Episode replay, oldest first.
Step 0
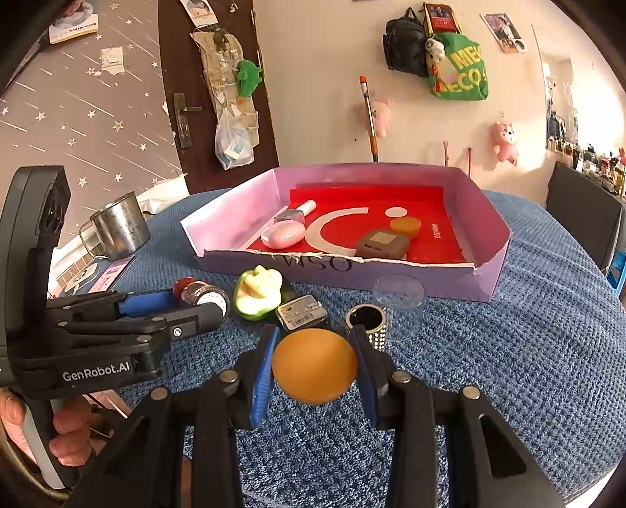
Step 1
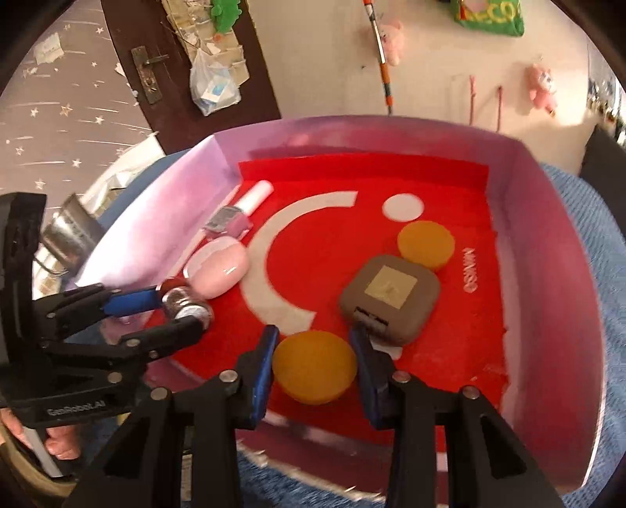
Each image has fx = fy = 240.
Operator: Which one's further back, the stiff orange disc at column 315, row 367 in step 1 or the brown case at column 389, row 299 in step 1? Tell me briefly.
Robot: The more distant is the brown case.
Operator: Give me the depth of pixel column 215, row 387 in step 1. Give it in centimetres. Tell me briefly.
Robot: That's 6.8 cm.
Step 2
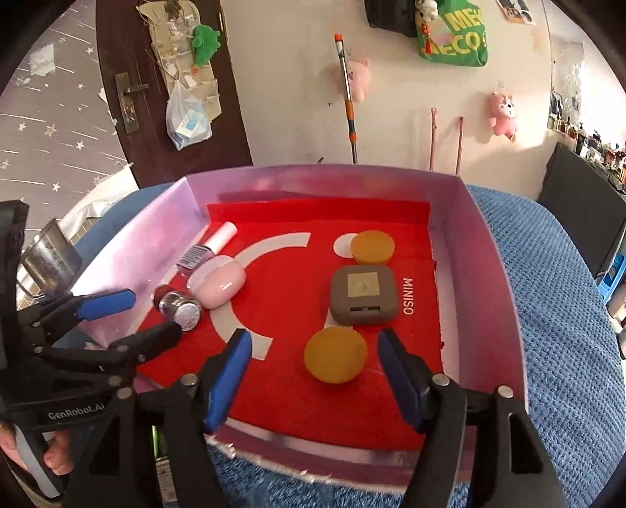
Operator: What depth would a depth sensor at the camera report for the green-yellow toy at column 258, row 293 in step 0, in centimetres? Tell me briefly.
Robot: That's 17.5 cm.
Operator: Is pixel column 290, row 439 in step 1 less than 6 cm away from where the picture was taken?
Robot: no
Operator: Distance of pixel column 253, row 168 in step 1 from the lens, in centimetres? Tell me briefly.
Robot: About 24.0 cm from the camera.
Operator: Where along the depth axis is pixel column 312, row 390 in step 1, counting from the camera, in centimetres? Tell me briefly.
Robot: Pixel column 312, row 390 in step 1 sits about 8.7 cm away.
